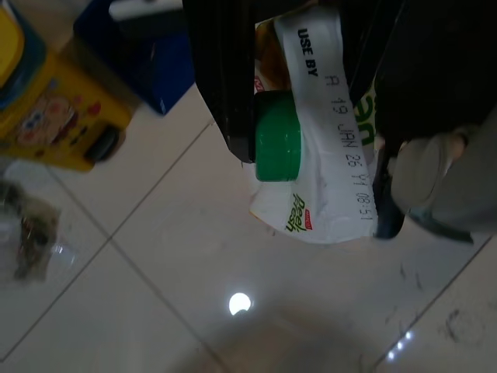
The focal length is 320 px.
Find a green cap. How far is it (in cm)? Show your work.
Pixel: (278, 137)
Endpoints: (277, 91), (278, 180)
Apparent span = √((278 - 277)² + (180 - 91)²) = 89 px
Real span ≈ 2.4 cm
Distance = focal length × real span / apparent span = 320 × 2.4 / 89 = 8.6 cm
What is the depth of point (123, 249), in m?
0.71
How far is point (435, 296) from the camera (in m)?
0.58
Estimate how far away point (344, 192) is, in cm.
8.1
